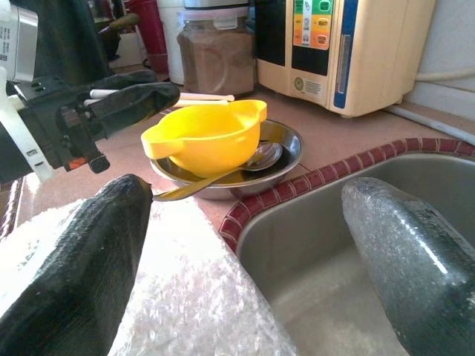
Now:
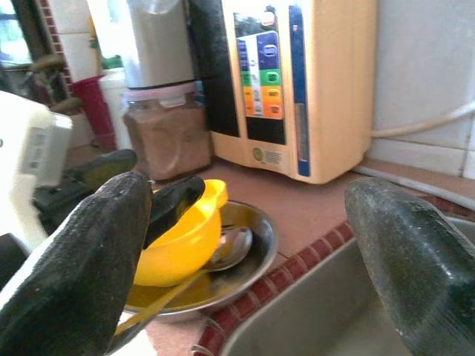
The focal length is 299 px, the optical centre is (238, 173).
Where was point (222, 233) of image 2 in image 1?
[258, 145]
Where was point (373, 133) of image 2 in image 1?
[417, 76]
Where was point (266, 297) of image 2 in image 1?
[286, 196]
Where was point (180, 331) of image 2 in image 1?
[217, 206]
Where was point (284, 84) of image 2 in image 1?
[335, 13]
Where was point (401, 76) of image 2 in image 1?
[462, 15]
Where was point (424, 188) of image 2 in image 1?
[453, 132]
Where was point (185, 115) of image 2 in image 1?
[235, 39]
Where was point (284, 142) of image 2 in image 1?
[325, 73]
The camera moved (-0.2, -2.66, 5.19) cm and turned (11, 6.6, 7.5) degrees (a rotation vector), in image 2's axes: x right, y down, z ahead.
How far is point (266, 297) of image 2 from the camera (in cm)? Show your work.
Same point in image 1: (286, 196)
Lens distortion: small
Without the rotation = (286, 196) rotated by (-11, -6.6, -7.5) degrees = (259, 250)
Parallax in y = 250 - 297 = -47 px
Pixels from centre = 250 - 173 = 77 px
Depth = (focal length · move down - pixels from centre · move ahead) / parallax = (299 · (-2.66) - 77 · 5.19) / (-47) = (-795.34 - 399.63) / (-47) = -1194.97 / (-47) = 25.4 cm
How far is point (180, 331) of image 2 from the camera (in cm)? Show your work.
Same point in image 1: (217, 206)
Lens distortion: small
Without the rotation = (217, 206) rotated by (-11, -6.6, -7.5) degrees = (189, 272)
Parallax in y = 272 - 331 = -59 px
Pixels from centre = 272 - 173 = 99 px
Depth = (focal length · move down - pixels from centre · move ahead) / parallax = (299 · (-2.66) - 99 · 5.19) / (-59) = (-795.34 - 513.81) / (-59) = -1309.15 / (-59) = 22.2 cm
